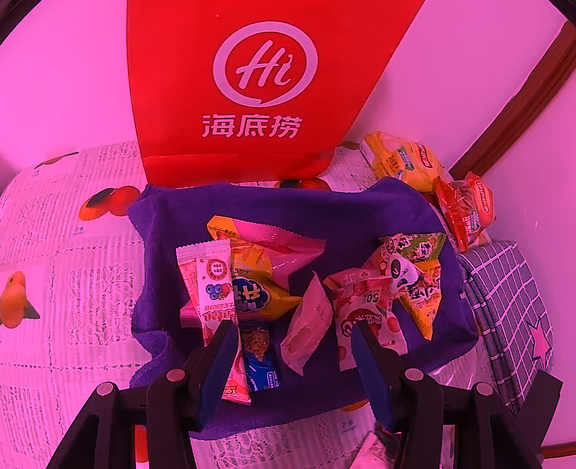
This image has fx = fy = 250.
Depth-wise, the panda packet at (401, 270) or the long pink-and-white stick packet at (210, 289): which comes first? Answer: long pink-and-white stick packet
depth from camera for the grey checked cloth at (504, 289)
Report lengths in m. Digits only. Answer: 0.305
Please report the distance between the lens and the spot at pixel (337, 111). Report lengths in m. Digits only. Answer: 0.234
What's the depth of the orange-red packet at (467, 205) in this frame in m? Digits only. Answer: 0.338
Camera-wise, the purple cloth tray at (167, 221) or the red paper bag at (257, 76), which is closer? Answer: red paper bag
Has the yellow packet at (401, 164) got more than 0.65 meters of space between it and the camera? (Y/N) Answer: N
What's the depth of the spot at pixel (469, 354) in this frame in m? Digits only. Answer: 0.244
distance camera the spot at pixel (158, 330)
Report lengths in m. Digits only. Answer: 0.154
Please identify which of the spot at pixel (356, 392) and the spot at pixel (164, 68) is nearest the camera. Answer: spot at pixel (164, 68)
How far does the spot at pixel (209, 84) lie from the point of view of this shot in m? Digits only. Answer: 0.174
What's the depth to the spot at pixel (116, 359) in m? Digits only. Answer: 0.158
